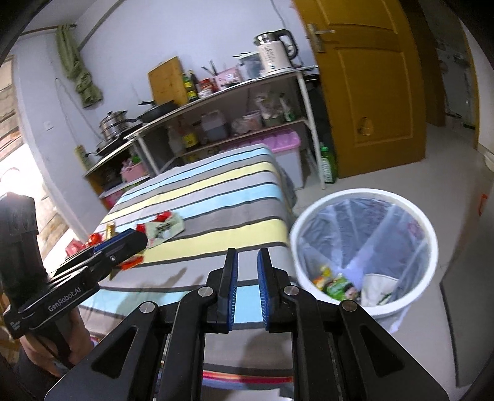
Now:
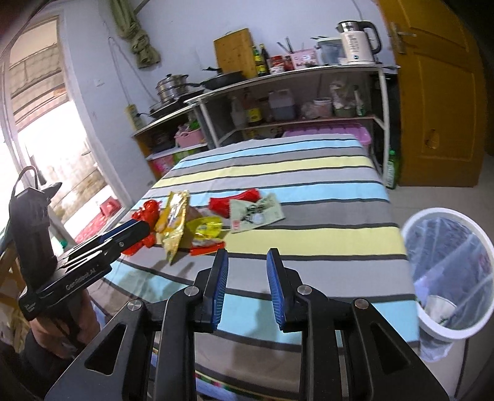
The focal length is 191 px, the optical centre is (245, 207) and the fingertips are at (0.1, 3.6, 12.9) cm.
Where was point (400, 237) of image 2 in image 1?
[280, 227]
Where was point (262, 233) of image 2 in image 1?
[167, 244]
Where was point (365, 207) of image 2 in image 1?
[249, 208]
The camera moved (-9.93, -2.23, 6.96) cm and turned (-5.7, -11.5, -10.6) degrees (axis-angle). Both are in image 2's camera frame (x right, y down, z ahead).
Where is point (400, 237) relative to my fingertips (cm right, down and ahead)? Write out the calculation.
Same point in image 1: (280, 227)
Lens distortion: too large to triangulate
Depth by eye ~ 17.5 cm
Right of the camera ~ 19.1 cm
Down from the camera ~ 3.7 cm
From the fingertips = (right, down, depth) - fingertips = (19.1, 3.7, 17.5) - (0.1, 3.6, 12.9) = (19.0, 0.1, 4.6) cm
Between the fingers? no
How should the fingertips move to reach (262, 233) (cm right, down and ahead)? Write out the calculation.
Same point in image 1: (167, 244)
Lens distortion: too large to triangulate
Depth by eye ~ 25.8 cm
Right of the camera = (x - centre x) * depth / focal length = (262 - 245) * 25.8 / 191 = 2.3 cm
Down from the camera = (y - centre y) * depth / focal length = (233 - 207) * 25.8 / 191 = 3.5 cm
From the fingertips = (right, down, depth) - fingertips = (2.3, 3.5, 25.8) - (0.1, 3.6, 12.9) = (2.2, -0.1, 12.9) cm
Between the fingers? no
